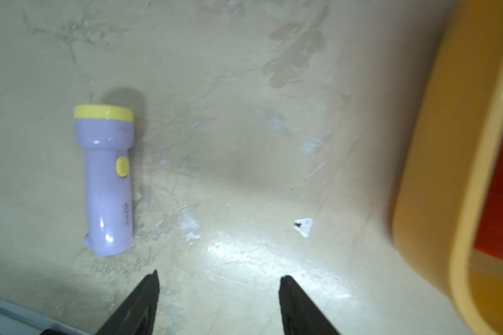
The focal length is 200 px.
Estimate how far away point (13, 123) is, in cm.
21.0
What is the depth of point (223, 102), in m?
0.188
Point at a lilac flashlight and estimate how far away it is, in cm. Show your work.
Pixel: (103, 122)
Edges: (103, 104), (111, 255)
Apparent size = √((111 − 103)² + (255 − 104)²) = 151 px
True size ≈ 11.6 cm
Distance from the camera = focal length × true size / apparent size = 200 × 11.6 / 151 = 15.4 cm
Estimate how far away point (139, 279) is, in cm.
20.6
